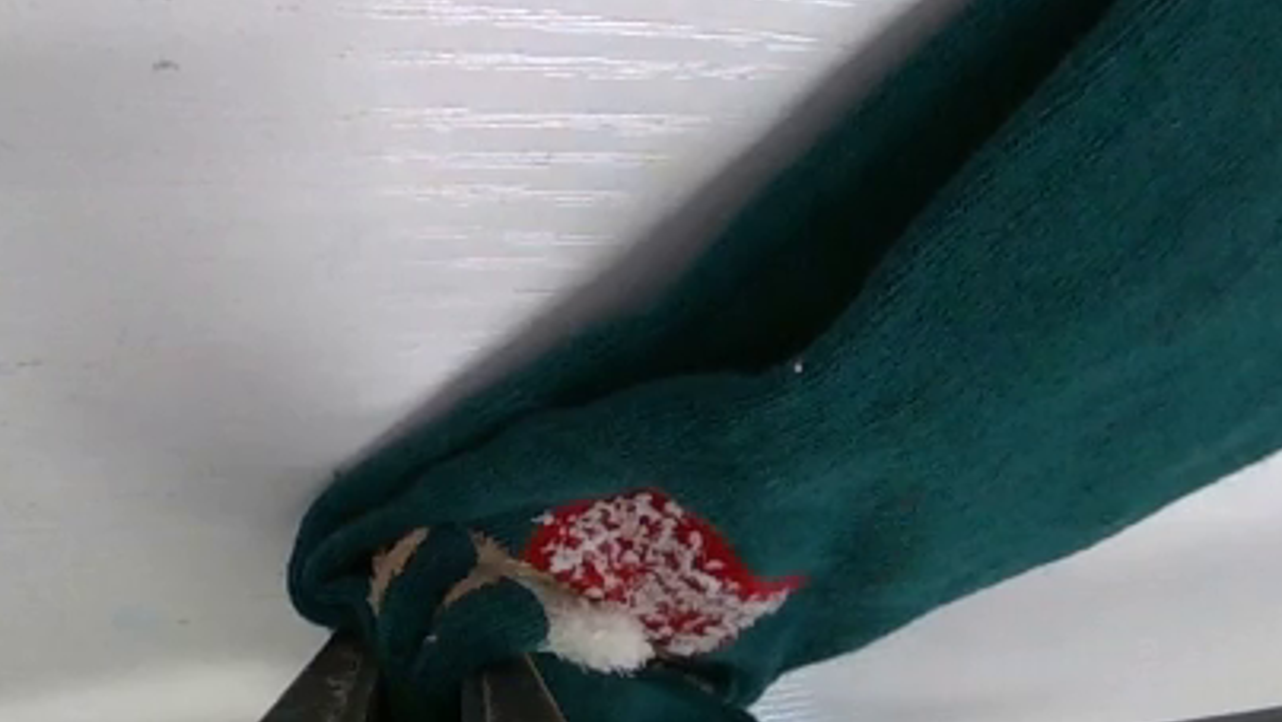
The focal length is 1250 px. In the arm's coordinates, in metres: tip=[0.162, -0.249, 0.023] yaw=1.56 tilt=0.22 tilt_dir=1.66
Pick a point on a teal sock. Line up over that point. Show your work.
Teal sock: at (1156, 211)
Where the gripper would land: (404, 557)
Offset right in the picture ≈ 0.077 m
Offset up in the picture ≈ 0.049 m
Picture right, in the arm's axes = (cos(yaw), sin(yaw)) = (cos(1.56), sin(1.56)) = (0.011, 1.000)
Picture up, in the arm's axes = (-sin(yaw), cos(yaw)) = (-1.000, 0.011)
Move = offset right × picture right + offset up × picture up = 0.077 × (0.011, 1.000) + 0.049 × (-1.000, 0.011) = (-0.048, 0.078) m
Target = tip + move = (0.162, -0.249) + (-0.048, 0.078) = (0.114, -0.171) m
Length of the move = √((-0.048)² + 0.078²) = 0.092 m
Lined up before moving (within 0.02 m)? 0.092 ≥ 0.02, so no
